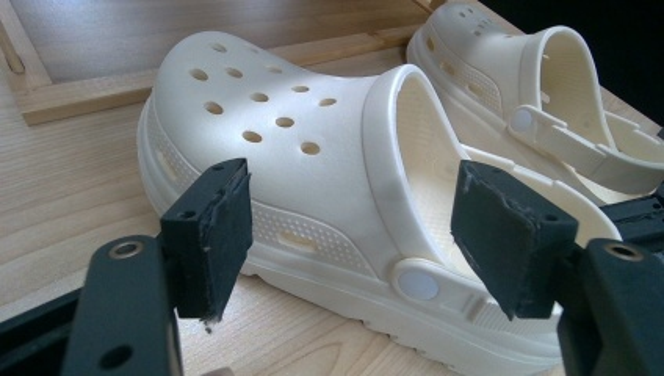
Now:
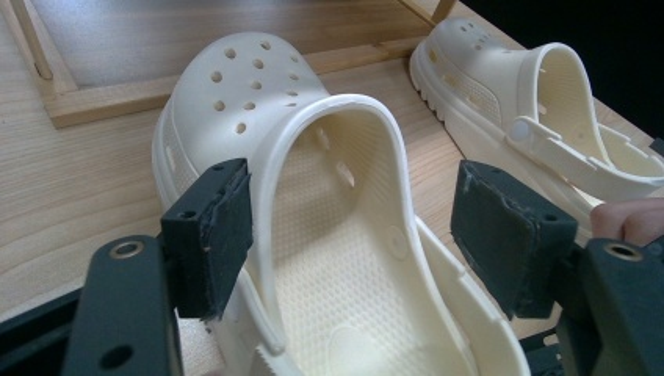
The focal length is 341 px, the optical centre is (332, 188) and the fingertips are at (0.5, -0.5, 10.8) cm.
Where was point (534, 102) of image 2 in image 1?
[537, 90]
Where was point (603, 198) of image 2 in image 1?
[612, 186]
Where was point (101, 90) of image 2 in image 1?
[77, 84]
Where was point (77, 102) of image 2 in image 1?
[51, 97]
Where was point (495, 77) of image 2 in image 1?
[495, 64]
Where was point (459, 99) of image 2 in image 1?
[458, 88]
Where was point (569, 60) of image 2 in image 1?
[574, 44]
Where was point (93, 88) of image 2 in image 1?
[68, 82]
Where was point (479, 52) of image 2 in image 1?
[479, 38]
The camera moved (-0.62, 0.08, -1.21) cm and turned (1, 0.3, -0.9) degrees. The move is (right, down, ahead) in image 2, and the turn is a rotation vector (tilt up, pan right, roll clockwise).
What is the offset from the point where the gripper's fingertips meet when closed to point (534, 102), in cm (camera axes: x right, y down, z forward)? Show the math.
In image 1: (537, 90)
Lens distortion: small
Corrected for the turn = (537, 90) rotated by (-1, -0.3, 0.9) degrees = (535, 100)
Disparity in y = 100 - 102 = -2 px, too small to triangulate
Estimated depth ≈ 25.4 cm
Right of the camera ≈ 15.2 cm
Down from the camera ≈ -6.5 cm
Offset = (right, down, depth) - fingertips = (15.2, -6.5, 25.4) - (0.5, -0.5, 10.8) = (14.7, -6.0, 14.6) cm
Would closing now pinch that exact spot? no
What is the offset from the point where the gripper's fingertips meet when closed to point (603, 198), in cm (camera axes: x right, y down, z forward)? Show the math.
In image 1: (612, 186)
Lens distortion: small
Corrected for the turn = (612, 186) rotated by (-1, -0.3, 0.9) degrees = (609, 196)
Disparity in x = 609 - 603 = 6 px, too small to triangulate
Estimated depth ≈ 22.6 cm
Right of the camera ≈ 18.2 cm
Down from the camera ≈ 0.7 cm
Offset = (right, down, depth) - fingertips = (18.2, 0.7, 22.6) - (0.5, -0.5, 10.8) = (17.7, 1.2, 11.8) cm
Would closing now pinch that exact spot? no
